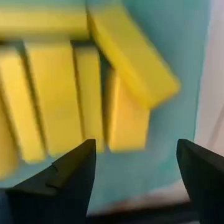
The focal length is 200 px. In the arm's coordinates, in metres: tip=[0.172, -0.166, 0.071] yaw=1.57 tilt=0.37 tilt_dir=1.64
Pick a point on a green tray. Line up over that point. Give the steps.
Green tray: pixel (183, 43)
Where the gripper would land: (103, 117)
Error right in the image: about 0.077 m
Error up in the image: about 0.055 m
Image right, in the arm's axes = (cos(yaw), sin(yaw)) = (cos(1.57), sin(1.57)) = (0.001, 1.000)
Image up, in the arm's axes = (-sin(yaw), cos(yaw)) = (-1.000, 0.001)
Move = error right * image right + error up * image up = 0.077 * (0.001, 1.000) + 0.055 * (-1.000, 0.001) = (-0.055, 0.077) m
New position = tip + move = (0.172, -0.166) + (-0.055, 0.077) = (0.117, -0.089) m
Length of the move = sqrt((-0.055)^2 + 0.077^2) = 0.095 m
Already lined up (within 0.02 m)? 0.095 >= 0.02, so no
